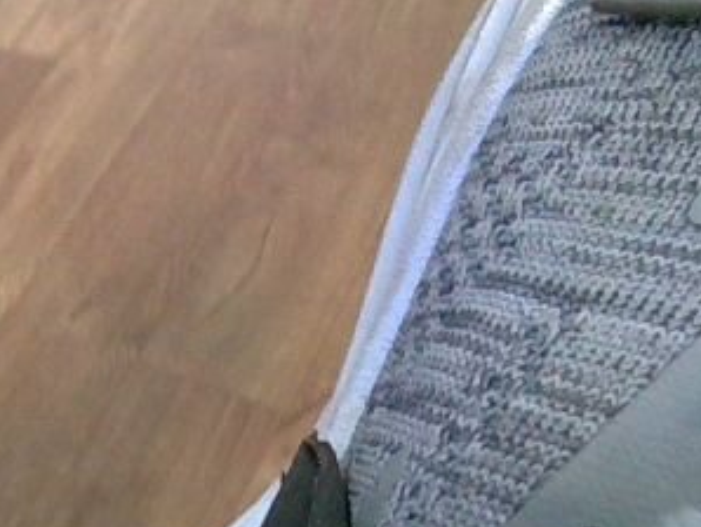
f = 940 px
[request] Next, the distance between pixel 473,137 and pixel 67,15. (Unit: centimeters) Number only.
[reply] 74
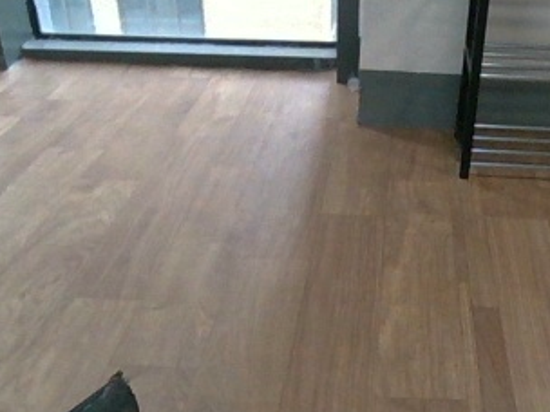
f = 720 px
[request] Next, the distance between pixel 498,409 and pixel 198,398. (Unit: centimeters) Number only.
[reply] 33
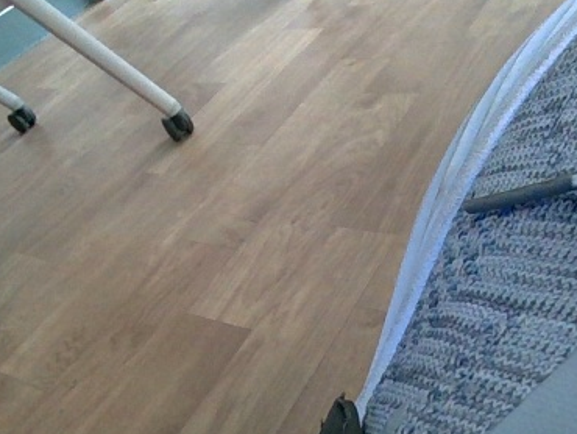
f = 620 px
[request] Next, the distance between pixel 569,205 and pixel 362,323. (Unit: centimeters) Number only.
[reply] 63
